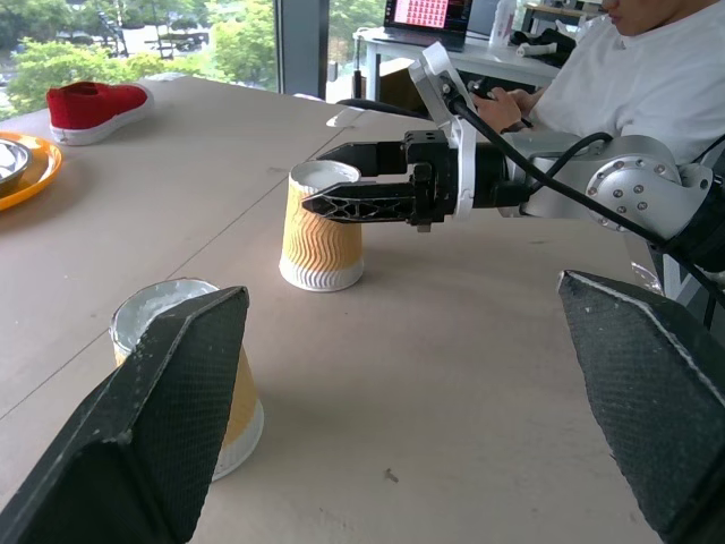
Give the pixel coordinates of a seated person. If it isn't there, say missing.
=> (x=656, y=68)
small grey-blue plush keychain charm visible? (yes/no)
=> no
